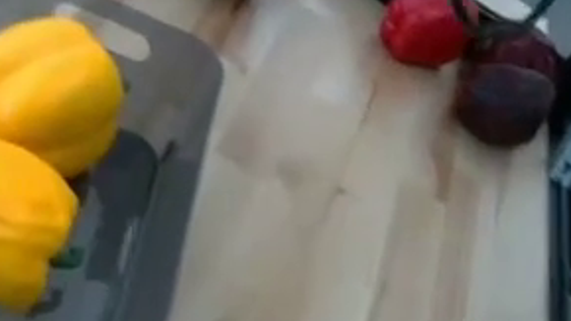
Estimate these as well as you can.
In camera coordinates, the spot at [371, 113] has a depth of 543mm.
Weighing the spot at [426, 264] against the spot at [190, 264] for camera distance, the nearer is the spot at [190, 264].
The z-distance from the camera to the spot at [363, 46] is 603mm.
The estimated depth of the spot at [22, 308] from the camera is 255mm.
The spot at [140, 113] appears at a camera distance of 399mm.
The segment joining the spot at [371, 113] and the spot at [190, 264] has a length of 239mm.
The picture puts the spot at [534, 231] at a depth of 552mm.
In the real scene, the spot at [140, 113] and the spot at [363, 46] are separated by 267mm, point to point.
